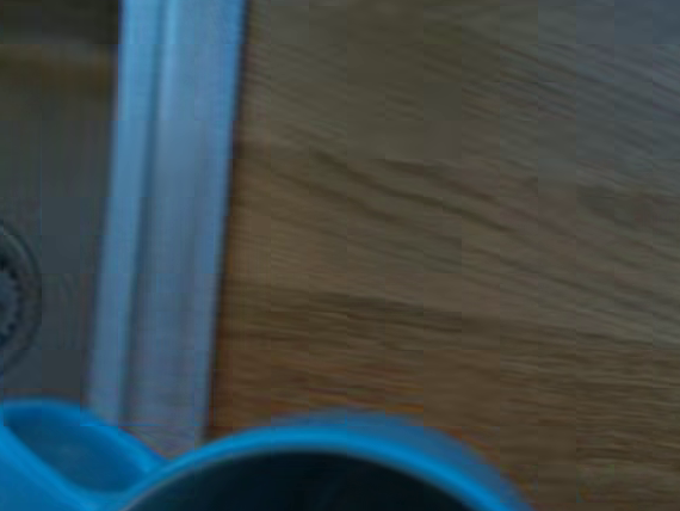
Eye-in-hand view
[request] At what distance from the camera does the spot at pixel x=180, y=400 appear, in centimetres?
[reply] ~25.1 centimetres
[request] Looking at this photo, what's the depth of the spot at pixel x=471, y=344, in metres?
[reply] ~0.247 metres
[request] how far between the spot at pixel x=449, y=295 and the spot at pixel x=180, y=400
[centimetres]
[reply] ~10.0 centimetres
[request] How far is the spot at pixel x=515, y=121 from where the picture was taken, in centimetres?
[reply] ~24.7 centimetres
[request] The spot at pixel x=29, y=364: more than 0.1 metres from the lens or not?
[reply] yes
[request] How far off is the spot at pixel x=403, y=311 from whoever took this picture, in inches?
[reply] ~9.8 inches
